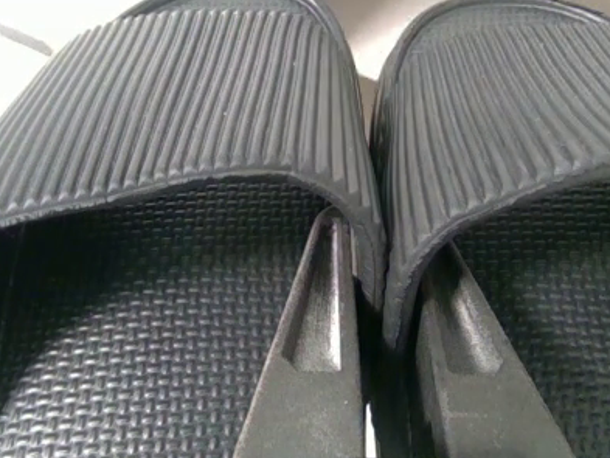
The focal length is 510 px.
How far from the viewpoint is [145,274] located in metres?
0.112

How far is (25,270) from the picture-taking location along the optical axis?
111 mm

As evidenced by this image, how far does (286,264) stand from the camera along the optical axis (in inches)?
4.39

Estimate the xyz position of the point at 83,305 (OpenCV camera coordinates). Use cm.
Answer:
(-4.6, 1.6, 10.9)

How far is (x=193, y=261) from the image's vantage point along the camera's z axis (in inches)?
4.46

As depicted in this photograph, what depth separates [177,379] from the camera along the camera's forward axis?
9.9 cm

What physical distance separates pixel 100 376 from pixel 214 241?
35mm

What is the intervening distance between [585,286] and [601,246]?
11 millimetres

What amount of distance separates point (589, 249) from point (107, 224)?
0.353ft

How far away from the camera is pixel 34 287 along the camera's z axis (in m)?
0.109

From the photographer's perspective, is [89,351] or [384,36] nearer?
[89,351]

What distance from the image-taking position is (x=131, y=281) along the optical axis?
112 millimetres

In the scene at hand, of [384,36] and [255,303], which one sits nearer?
[255,303]

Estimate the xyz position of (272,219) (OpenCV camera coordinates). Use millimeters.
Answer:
(-7, -2, 115)

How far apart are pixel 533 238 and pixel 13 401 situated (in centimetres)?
11.0

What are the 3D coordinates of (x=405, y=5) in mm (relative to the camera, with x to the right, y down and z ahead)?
(90, -199, 455)

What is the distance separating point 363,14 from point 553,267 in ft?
1.312

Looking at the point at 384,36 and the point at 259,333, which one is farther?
the point at 384,36

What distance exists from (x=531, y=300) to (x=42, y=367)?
0.100 m

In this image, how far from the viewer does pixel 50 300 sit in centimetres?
10.9

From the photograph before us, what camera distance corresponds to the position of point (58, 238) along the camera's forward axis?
0.376 feet
